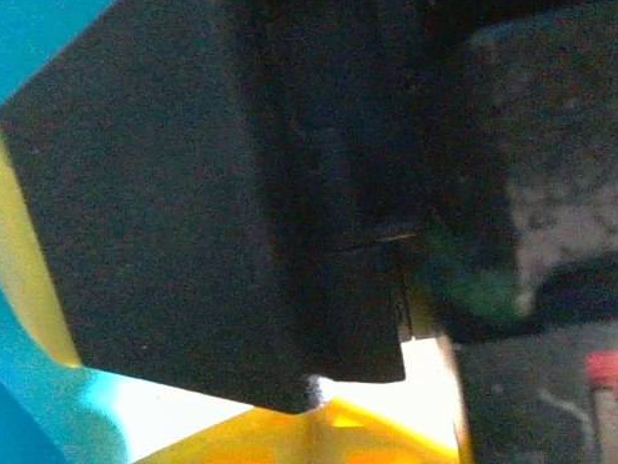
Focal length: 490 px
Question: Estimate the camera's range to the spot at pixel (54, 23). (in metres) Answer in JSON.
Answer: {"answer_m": 0.105}

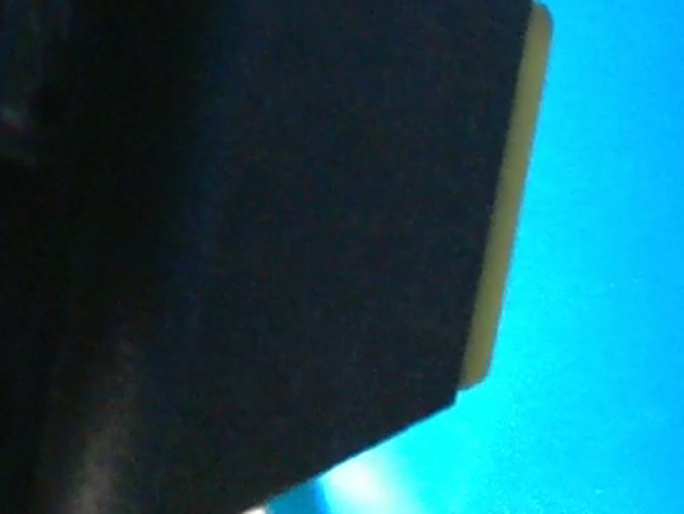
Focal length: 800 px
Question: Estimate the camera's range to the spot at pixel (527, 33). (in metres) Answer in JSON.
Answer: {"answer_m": 0.071}

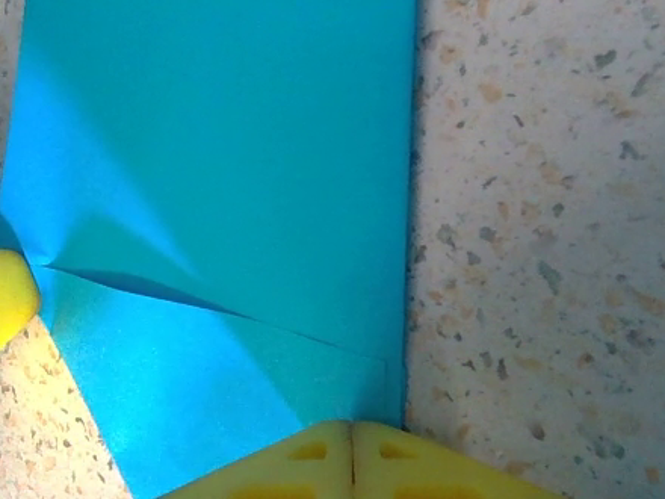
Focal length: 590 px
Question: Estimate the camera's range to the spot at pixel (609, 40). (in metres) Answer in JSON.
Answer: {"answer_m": 0.070}

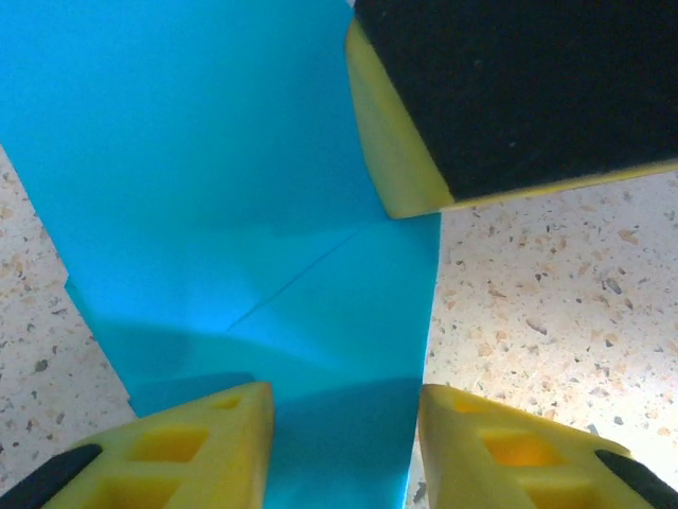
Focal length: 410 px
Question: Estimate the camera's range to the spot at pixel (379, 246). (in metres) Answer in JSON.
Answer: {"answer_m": 0.113}

